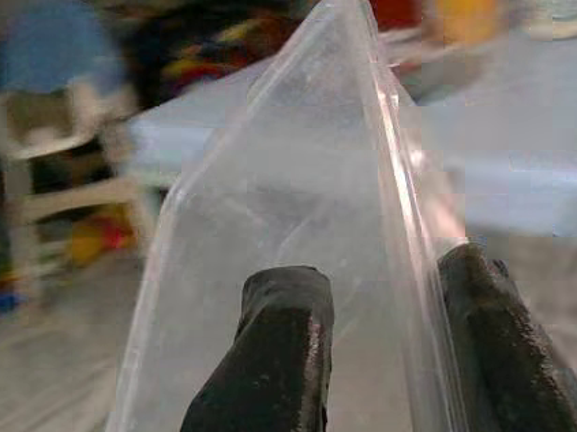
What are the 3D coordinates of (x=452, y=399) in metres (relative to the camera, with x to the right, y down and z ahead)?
(0.022, 0.025, 0.073)

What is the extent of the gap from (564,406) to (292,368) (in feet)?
0.099

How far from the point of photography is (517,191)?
1.143ft

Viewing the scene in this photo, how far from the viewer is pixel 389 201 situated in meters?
0.106

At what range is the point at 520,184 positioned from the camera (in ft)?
1.133

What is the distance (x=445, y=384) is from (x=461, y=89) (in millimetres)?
413

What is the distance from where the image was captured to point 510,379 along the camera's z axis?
59 millimetres

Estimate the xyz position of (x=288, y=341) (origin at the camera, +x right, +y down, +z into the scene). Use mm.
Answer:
(0, 16, 68)

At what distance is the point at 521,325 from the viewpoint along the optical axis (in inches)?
2.61

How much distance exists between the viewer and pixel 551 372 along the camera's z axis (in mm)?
59

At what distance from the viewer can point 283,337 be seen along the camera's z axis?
0.226ft

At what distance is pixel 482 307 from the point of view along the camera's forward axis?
0.070 metres

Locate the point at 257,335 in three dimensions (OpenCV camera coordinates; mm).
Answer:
(-4, 15, 70)

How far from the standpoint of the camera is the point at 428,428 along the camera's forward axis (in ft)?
0.236
